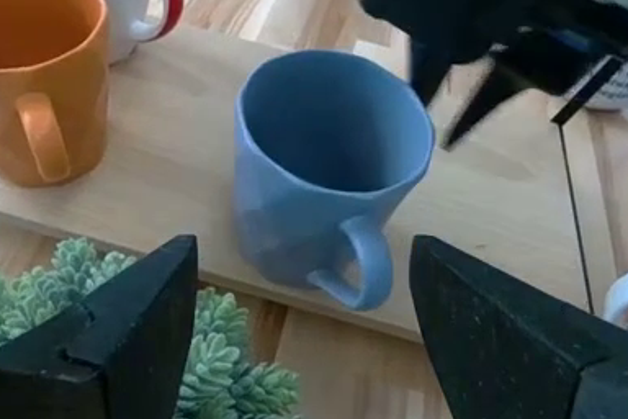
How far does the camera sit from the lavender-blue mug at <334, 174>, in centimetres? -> 29.4 cm or so.
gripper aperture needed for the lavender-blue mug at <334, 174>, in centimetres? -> Something like 7.4 cm.
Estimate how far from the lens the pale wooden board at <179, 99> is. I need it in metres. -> Approximately 0.359 m.
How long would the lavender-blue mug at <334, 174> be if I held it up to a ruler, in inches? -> 4.8 in or so.
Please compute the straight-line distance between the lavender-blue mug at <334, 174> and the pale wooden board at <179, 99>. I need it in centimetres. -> Best guess: 12.6 cm.
